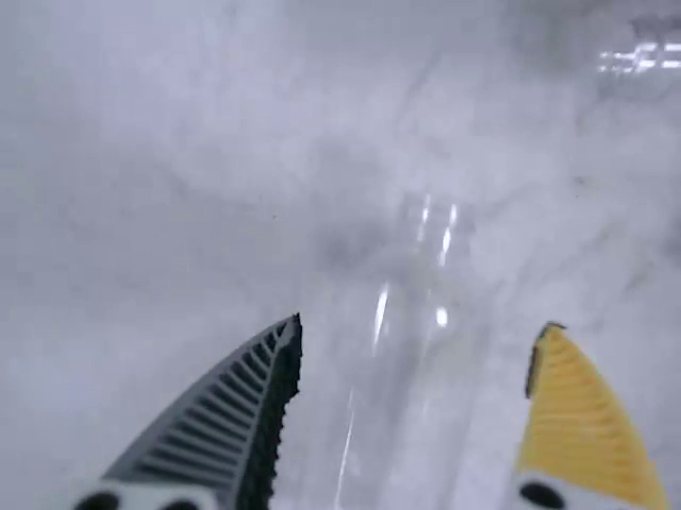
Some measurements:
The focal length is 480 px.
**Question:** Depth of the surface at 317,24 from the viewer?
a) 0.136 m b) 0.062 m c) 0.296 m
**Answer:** a) 0.136 m

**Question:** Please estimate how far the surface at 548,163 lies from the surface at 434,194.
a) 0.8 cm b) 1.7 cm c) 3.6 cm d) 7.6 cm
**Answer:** c) 3.6 cm

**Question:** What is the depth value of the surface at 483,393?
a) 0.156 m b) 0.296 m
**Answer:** a) 0.156 m

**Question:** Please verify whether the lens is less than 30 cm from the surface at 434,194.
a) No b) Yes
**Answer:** b) Yes

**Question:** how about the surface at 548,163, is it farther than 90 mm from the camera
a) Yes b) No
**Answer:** a) Yes

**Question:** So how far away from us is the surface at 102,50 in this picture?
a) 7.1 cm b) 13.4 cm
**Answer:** b) 13.4 cm

